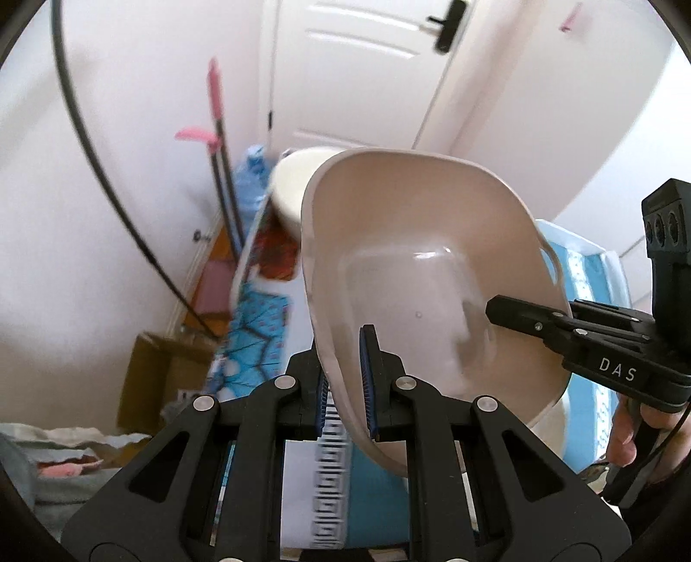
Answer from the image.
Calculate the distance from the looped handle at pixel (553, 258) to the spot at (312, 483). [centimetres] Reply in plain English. Around 25 cm, point to point.
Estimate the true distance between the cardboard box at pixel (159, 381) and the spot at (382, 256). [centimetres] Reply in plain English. roughly 97 cm
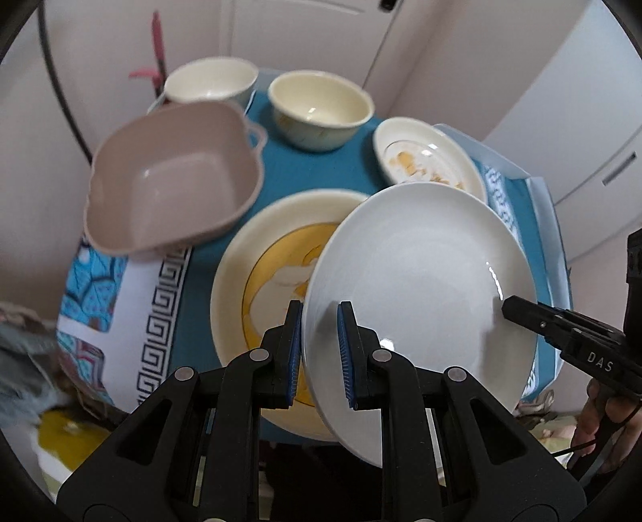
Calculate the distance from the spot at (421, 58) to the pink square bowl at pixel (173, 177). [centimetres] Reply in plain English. Around 122 cm, point to point.
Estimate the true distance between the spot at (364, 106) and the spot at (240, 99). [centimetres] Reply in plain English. roughly 15 cm
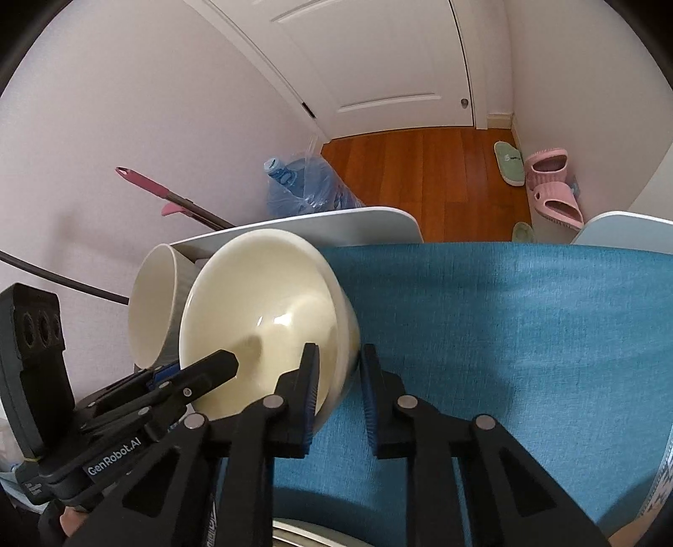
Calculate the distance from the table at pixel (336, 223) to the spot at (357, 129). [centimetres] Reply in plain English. Around 122 cm, point to point.
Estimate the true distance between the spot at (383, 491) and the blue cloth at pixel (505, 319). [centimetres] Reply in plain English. roughly 12 cm
